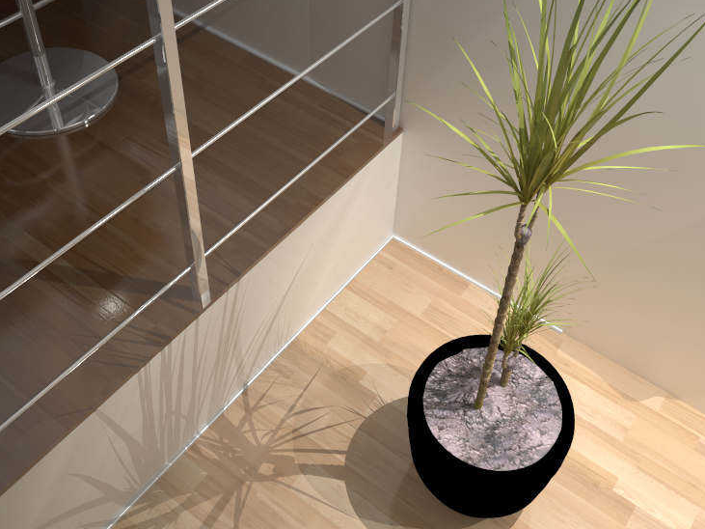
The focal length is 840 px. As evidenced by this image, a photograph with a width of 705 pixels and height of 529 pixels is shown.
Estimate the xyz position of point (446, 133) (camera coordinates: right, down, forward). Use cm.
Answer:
(25, -35, 226)

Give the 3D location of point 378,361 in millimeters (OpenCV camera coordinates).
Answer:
(74, 267, 2400)

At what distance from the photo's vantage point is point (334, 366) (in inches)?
93.9

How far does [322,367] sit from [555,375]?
2.23ft

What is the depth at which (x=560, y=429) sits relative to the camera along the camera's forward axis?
191 cm

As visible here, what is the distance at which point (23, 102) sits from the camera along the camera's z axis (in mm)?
2333

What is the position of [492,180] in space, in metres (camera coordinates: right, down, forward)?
(0.38, -0.23, 2.26)

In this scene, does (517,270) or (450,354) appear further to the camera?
(450,354)

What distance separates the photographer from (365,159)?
227cm

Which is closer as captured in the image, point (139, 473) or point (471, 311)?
point (139, 473)

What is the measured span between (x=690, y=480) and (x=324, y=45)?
4.94ft

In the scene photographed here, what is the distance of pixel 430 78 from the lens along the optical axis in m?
2.17

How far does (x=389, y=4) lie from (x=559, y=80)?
1059 mm

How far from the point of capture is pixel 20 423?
1.75 meters

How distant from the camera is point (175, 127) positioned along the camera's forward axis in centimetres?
155

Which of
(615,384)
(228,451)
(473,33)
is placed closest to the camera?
(473,33)

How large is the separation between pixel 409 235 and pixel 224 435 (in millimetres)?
835

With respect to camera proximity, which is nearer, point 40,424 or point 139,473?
point 40,424

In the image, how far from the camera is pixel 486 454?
1.87 meters

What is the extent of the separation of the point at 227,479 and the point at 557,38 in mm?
1328

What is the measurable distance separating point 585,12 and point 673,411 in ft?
3.80

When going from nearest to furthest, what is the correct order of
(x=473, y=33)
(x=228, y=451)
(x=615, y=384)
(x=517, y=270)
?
1. (x=517, y=270)
2. (x=473, y=33)
3. (x=228, y=451)
4. (x=615, y=384)

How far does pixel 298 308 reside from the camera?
2.38 metres
